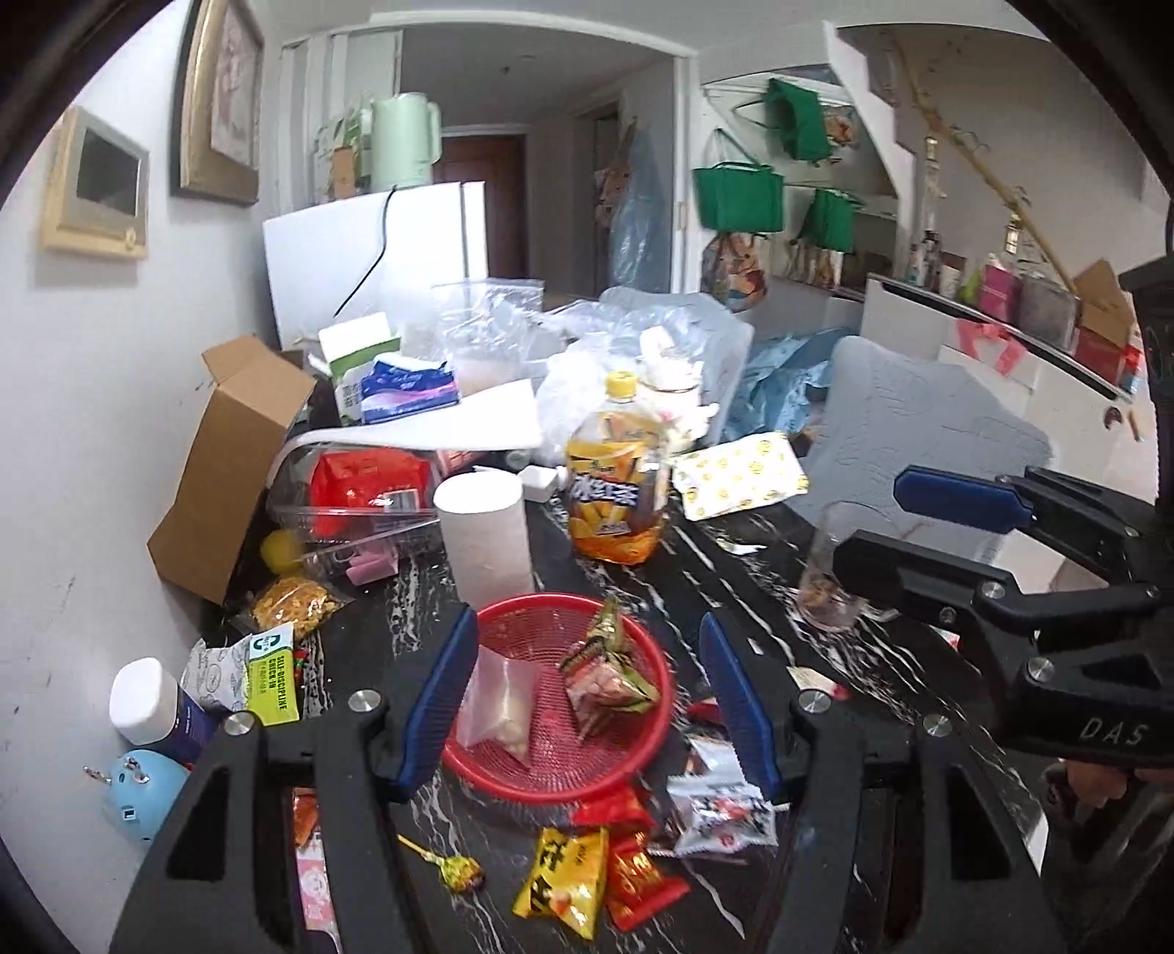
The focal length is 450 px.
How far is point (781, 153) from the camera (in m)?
1.623
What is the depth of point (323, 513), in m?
0.410
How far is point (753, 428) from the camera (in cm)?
166.0
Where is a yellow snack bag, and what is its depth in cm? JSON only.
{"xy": [564, 862], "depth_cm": 20.5}
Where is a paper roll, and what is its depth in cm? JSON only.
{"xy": [483, 511], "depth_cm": 35.0}
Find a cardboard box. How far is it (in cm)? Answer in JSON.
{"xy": [258, 395], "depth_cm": 34.9}
